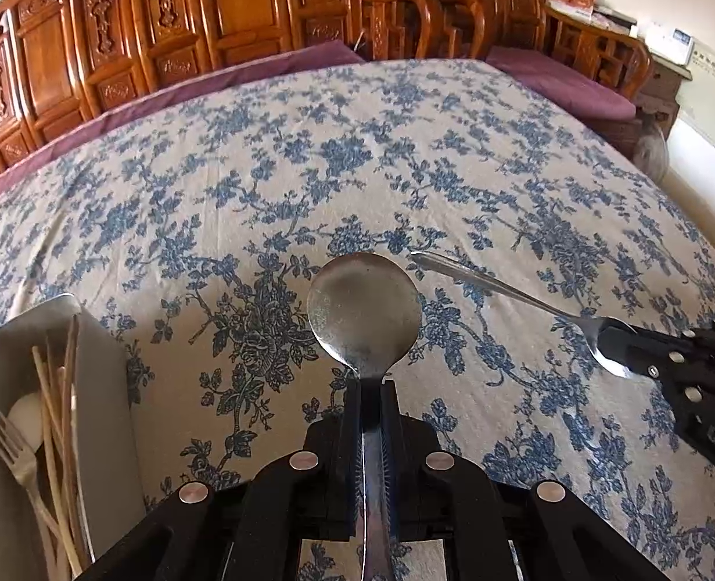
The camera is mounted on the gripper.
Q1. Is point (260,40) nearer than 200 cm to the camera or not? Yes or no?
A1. yes

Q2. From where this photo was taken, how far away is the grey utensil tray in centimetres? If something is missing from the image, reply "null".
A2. about 14.9 cm

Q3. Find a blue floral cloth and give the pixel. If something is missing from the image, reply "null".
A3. (314,169)

